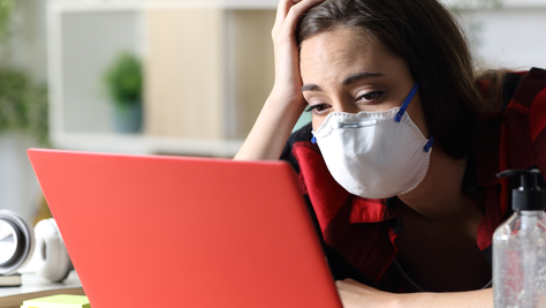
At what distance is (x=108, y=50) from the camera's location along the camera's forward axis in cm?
382

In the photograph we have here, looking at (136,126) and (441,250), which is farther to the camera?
(136,126)

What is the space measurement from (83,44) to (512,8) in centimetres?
173

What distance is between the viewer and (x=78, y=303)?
3.70 ft

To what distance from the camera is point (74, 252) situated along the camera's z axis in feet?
3.10

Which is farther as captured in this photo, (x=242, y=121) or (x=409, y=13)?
(x=242, y=121)

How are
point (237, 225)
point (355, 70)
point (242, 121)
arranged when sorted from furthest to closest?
point (242, 121) → point (355, 70) → point (237, 225)

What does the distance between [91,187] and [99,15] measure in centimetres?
303

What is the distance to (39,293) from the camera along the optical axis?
1323 mm

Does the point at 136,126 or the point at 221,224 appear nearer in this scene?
the point at 221,224

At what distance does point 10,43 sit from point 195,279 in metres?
3.50

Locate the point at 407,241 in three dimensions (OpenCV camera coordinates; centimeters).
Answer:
(19, 12, 135)

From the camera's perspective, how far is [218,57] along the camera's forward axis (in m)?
3.27

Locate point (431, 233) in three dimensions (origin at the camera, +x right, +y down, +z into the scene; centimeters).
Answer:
(23, 11, 134)

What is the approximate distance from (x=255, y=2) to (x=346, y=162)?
6.75 ft

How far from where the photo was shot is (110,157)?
2.73 ft

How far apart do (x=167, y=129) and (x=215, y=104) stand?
23 cm

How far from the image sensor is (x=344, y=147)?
3.87 feet

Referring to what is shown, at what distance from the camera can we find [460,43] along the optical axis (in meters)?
1.29

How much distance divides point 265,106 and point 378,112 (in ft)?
0.77

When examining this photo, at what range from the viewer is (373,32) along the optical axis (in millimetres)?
1193

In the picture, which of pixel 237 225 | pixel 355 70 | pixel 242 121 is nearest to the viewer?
pixel 237 225

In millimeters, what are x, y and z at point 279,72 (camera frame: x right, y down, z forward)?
(9, -115, 1329)
